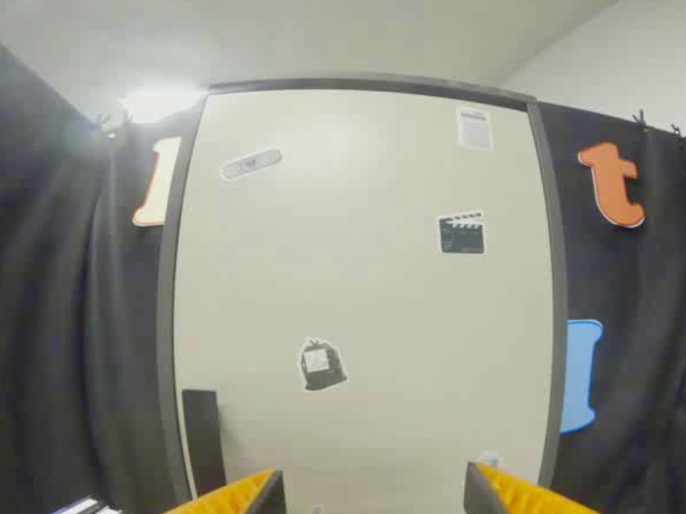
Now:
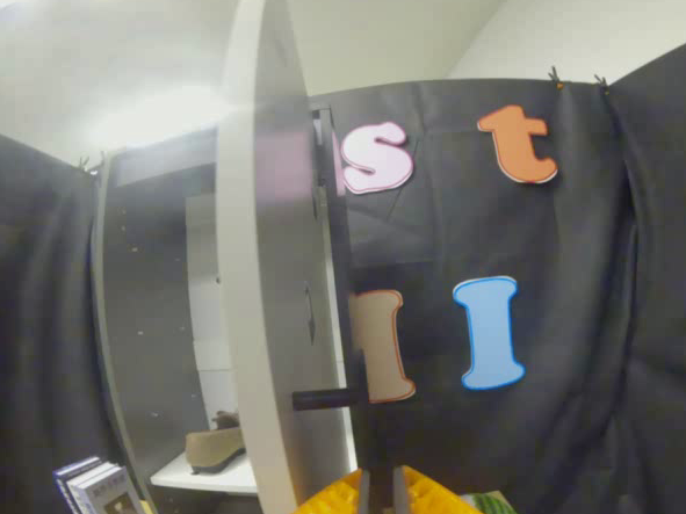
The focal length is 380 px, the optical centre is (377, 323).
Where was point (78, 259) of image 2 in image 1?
[79, 237]
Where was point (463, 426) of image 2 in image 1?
hidden
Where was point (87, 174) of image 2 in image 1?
[104, 135]
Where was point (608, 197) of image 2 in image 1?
[684, 250]
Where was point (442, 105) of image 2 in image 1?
[543, 129]
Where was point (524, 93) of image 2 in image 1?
[614, 132]
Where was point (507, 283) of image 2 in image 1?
[595, 327]
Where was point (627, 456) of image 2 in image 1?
[661, 496]
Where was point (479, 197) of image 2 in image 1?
[574, 234]
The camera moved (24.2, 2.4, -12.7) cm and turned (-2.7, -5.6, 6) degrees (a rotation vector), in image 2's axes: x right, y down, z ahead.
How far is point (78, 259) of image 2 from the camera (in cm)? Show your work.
Same point in image 1: (79, 237)
Lens distortion: too large to triangulate
Depth ≈ 93.1 cm
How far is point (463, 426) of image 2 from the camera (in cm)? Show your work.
Same point in image 1: hidden, so can't triangulate
Depth ≈ 87.7 cm
